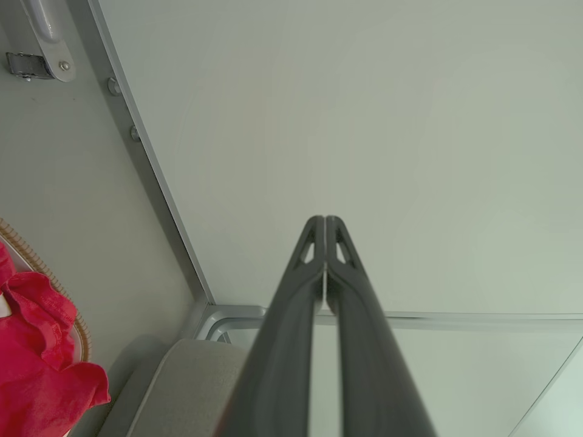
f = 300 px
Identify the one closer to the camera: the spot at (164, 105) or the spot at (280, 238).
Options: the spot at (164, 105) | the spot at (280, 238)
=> the spot at (164, 105)
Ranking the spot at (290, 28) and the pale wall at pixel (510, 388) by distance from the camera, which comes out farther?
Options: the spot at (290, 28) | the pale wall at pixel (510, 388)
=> the pale wall at pixel (510, 388)
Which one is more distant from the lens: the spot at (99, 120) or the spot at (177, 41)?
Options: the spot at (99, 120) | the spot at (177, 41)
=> the spot at (99, 120)
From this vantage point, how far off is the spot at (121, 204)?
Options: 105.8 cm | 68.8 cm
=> 68.8 cm
